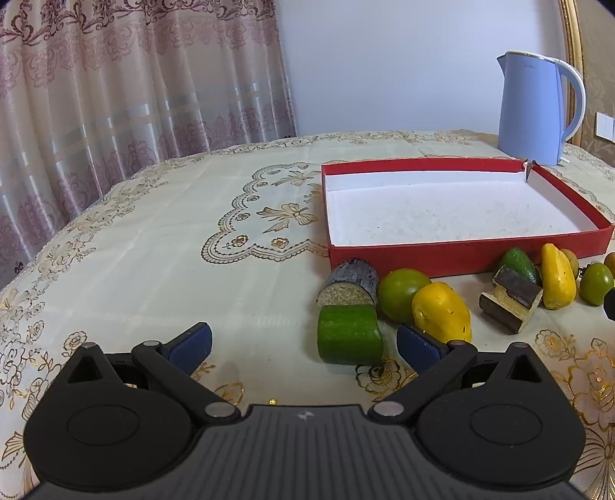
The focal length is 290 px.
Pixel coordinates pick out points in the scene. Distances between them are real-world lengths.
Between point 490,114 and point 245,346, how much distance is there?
1.28 meters

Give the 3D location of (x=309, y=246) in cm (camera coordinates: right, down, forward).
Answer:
(0.4, -0.9, 25.8)

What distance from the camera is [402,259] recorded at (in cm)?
19.0

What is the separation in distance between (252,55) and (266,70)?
0.12m

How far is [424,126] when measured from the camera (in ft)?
3.52

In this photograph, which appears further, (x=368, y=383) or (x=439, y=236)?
(x=439, y=236)

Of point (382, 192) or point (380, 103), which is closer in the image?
point (382, 192)

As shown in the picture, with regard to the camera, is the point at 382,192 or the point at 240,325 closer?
the point at 240,325

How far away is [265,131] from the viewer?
123.7 cm

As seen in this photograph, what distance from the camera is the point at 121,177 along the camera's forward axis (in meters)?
0.76

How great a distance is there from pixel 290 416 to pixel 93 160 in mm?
858

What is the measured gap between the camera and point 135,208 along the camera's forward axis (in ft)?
1.36

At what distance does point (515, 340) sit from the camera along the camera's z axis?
5.55 inches

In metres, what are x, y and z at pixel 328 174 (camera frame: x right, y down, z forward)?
(0.029, -0.100, 0.341)

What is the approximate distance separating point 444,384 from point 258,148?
0.63 metres

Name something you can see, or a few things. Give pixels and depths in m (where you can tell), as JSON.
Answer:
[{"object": "yellow fruit", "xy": [442, 317], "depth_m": 0.133}, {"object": "shallow red tray", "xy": [454, 256], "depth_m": 0.187}, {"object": "round green fruit", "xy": [400, 292], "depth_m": 0.157}, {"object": "blue kettle", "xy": [538, 110]}]

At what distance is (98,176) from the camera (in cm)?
63.5

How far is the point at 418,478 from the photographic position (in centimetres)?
3.8
